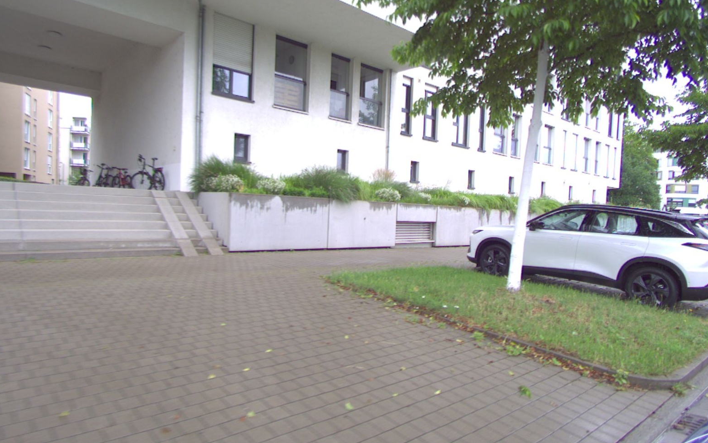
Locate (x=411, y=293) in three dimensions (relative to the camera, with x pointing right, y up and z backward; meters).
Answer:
(0.87, -1.04, -6.88)

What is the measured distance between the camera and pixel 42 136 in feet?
178

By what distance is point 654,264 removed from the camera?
790 cm

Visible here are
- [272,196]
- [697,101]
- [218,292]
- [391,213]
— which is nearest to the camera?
[218,292]

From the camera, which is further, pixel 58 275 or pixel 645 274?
pixel 645 274

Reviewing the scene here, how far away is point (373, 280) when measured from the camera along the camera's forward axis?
285 inches

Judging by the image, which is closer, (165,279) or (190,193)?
(165,279)

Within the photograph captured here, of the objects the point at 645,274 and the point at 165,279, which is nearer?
the point at 165,279

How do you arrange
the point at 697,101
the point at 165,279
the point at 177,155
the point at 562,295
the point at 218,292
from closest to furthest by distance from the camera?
the point at 218,292, the point at 165,279, the point at 562,295, the point at 177,155, the point at 697,101

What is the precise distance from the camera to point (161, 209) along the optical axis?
1027 centimetres

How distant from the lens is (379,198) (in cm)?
1371

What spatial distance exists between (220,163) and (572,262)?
8.38m

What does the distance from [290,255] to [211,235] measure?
1.87 m

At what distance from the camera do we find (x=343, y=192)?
485 inches

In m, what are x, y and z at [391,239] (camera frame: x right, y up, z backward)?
(1.13, -0.54, -13.85)

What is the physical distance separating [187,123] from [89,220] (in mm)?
4313

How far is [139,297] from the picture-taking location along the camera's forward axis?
18.2 ft

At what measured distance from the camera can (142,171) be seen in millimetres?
13333

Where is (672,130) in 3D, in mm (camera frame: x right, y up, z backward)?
(12330, 3403, -18342)

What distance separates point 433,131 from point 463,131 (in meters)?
2.41

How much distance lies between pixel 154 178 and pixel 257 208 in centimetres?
438

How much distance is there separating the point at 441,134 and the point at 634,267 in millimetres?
13111

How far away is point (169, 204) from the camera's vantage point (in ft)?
34.9
